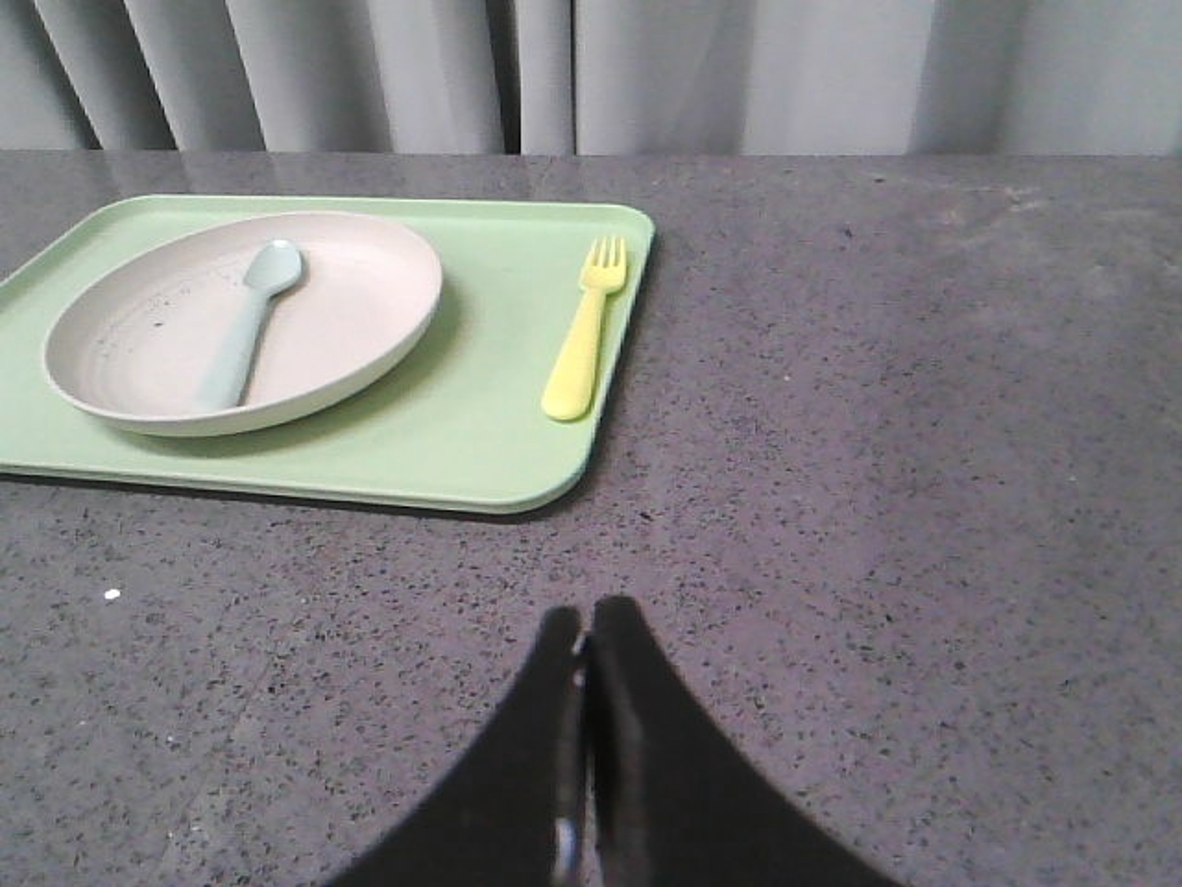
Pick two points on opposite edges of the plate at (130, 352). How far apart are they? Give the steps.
Physical span ≈ 18.9 cm
Opposite edges: (45, 371), (440, 280)
Span in the image = sqrt((440 - 45)^2 + (371 - 280)^2) = 405 px
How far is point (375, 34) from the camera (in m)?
0.653
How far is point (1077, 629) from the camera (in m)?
0.310
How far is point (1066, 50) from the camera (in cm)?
57.6
